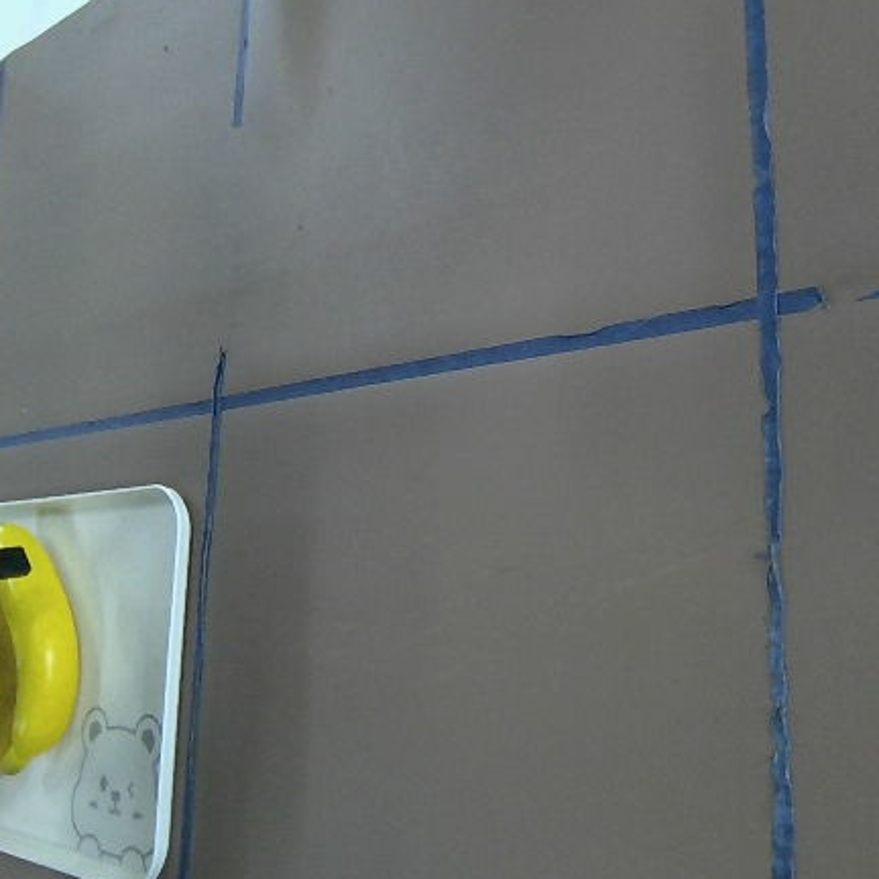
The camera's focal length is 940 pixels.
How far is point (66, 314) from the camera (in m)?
0.80
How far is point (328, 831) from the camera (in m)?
0.53
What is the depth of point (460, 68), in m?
0.56
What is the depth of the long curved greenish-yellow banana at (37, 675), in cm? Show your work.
True size ≈ 16.9 cm
Edge pixels: (31, 535), (41, 752)
Size in the image = √((41 − 31)² + (752 − 535)²) = 217 px
Distance from the camera = focal length × true size / size in the image = 940 × 16.9 / 217 = 73.2 cm
